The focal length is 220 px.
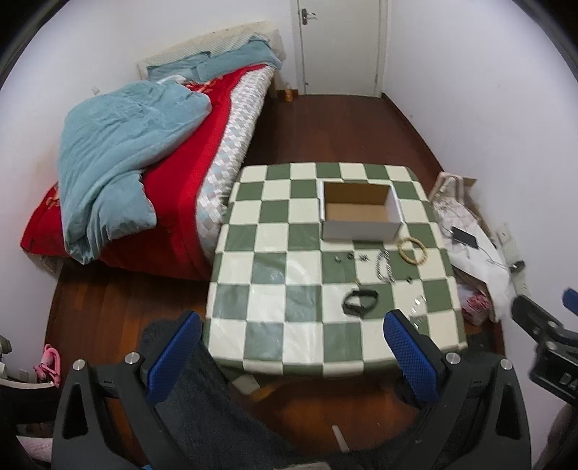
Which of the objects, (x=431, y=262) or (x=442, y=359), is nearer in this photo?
(x=442, y=359)

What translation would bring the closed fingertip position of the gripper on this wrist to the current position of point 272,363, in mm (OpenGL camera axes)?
(-35, -188, -246)

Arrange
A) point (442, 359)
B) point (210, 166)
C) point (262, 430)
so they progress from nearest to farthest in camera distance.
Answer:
1. point (442, 359)
2. point (262, 430)
3. point (210, 166)

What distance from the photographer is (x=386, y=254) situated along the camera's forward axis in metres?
0.480

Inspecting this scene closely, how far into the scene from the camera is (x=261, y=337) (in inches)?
15.98

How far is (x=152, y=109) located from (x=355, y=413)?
152.4 cm

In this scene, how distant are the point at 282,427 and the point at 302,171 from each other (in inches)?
35.43

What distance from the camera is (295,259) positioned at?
493 millimetres

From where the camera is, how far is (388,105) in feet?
6.092

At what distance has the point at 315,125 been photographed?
163.5 cm

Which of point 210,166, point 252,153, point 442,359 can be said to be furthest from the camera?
point 252,153

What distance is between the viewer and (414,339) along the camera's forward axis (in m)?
0.080

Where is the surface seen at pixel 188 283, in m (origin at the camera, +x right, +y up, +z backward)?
(-0.487, -0.179, -0.953)

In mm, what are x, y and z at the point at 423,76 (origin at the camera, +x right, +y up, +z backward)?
(994, 1266, -1066)

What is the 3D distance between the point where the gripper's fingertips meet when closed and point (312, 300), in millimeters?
321

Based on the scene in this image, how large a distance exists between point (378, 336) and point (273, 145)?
4.862 ft

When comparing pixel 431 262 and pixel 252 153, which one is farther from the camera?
pixel 252 153

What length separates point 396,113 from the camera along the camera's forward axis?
172.9 centimetres

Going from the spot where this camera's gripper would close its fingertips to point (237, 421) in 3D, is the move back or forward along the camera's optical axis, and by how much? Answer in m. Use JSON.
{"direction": "forward", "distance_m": 0.140}

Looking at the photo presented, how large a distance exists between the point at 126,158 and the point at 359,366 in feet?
2.837

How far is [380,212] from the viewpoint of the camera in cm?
54.4

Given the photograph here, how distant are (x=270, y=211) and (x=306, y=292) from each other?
240mm

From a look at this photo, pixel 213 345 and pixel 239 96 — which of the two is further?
pixel 239 96

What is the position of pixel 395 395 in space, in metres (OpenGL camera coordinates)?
(0.404, -0.580, -0.642)

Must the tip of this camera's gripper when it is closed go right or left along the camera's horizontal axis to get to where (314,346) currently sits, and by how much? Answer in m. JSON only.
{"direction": "right", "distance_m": 0.045}

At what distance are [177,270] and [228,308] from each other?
15.44 inches

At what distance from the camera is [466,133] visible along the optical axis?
2.741 ft
